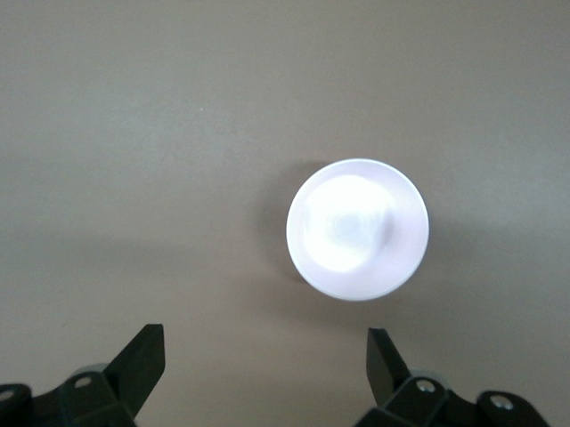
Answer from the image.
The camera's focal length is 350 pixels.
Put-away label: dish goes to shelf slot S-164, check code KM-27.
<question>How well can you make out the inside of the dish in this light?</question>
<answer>Not very well, because its middle is so bright that it looks washed out.</answer>
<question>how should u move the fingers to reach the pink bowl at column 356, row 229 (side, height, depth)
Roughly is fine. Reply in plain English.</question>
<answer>From the current fingertip position, the pink bowl at column 356, row 229 is reached by moving 8 cm to the right, 4 cm up and 17 cm forward.</answer>
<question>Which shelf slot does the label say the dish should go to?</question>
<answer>Shelf slot S-164</answer>
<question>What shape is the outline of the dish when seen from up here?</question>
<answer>Round, like a circle</answer>
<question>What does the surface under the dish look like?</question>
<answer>It is a plain, smooth, greyish-beige surface with a slight sheen.</answer>
